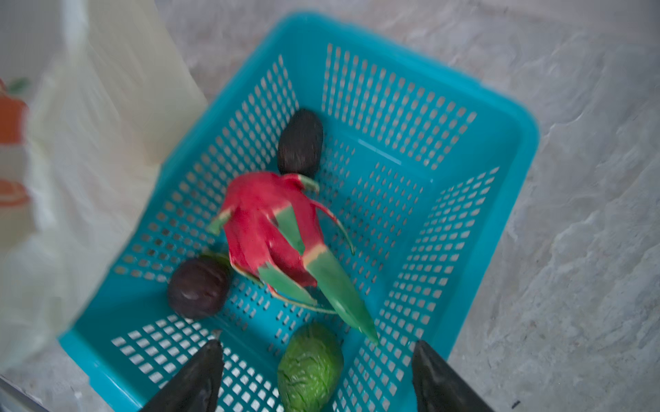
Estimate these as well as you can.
1. Does a tool sliding straight from the wrinkled green fruit at [310, 363] to the dark round fruit at [198, 287] move toward the image's right edge?
No
2. Were the dark round fruit at [198, 287] dragged directly away from the gripper, would it drift right or left in this view?
Left
